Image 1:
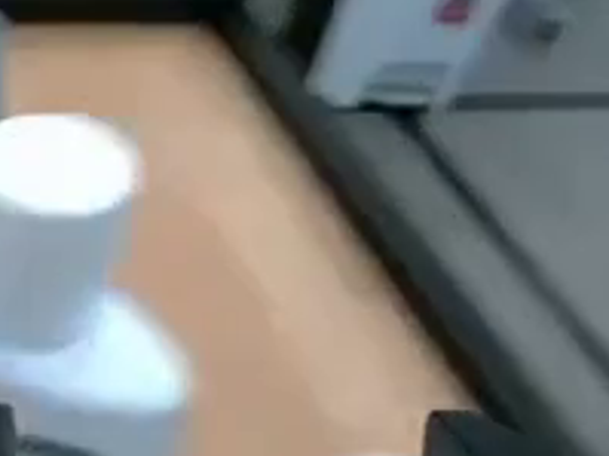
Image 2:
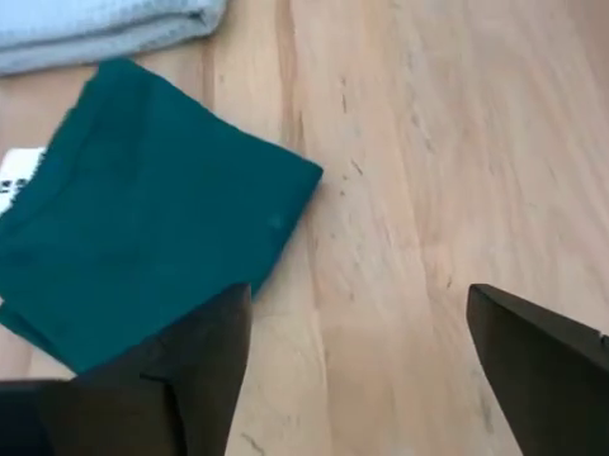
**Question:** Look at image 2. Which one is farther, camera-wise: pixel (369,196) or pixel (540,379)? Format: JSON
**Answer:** {"answer": "pixel (369,196)"}

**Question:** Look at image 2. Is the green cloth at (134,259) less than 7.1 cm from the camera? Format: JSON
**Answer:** {"answer": false}

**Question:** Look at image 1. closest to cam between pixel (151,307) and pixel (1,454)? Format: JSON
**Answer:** {"answer": "pixel (1,454)"}

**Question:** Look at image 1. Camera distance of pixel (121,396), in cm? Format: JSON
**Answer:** {"answer_cm": 16.0}

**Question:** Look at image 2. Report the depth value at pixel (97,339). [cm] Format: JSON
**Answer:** {"answer_cm": 16.9}

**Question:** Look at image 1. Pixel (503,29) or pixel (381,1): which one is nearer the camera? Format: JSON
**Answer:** {"answer": "pixel (381,1)"}

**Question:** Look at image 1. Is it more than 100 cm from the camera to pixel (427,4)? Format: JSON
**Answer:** {"answer": true}

